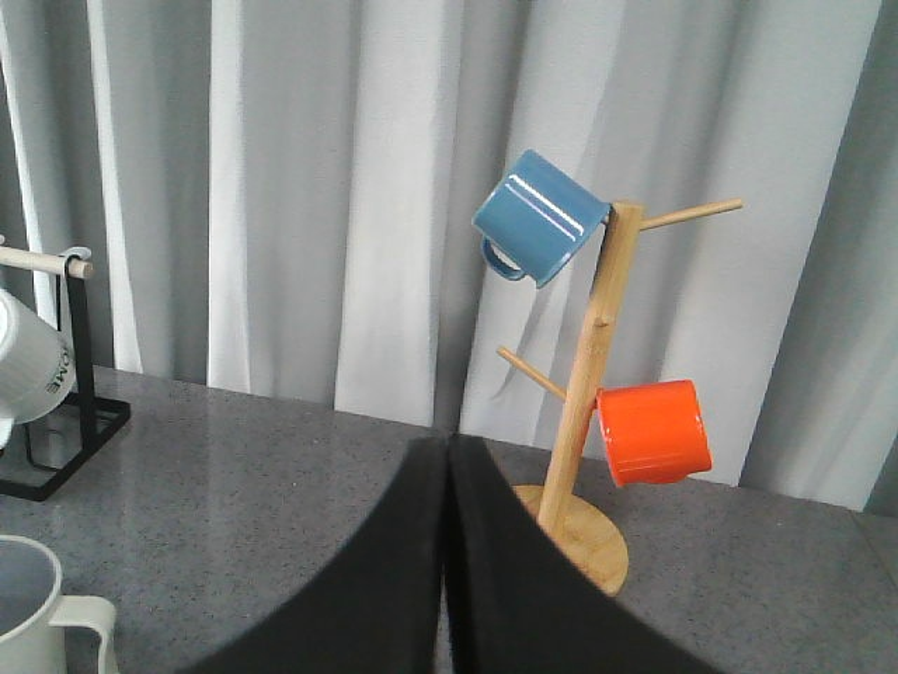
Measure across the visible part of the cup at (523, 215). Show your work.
Real size ≈ 6.5 cm
Opposite edges: (493, 192), (573, 254)
Size in the image = sqrt((573 - 493)^2 + (254 - 192)^2) = 101 px
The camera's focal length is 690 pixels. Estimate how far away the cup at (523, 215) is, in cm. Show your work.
Depth = focal length * real size / size in the image = 690 * 6.5 / 101 = 44.4 cm
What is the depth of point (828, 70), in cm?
51.5
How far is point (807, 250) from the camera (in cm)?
56.8
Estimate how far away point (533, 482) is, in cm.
65.4
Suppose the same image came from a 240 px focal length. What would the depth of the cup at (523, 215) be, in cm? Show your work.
Depth = focal length * real size / size in the image = 240 * 6.5 / 101 = 15.4 cm
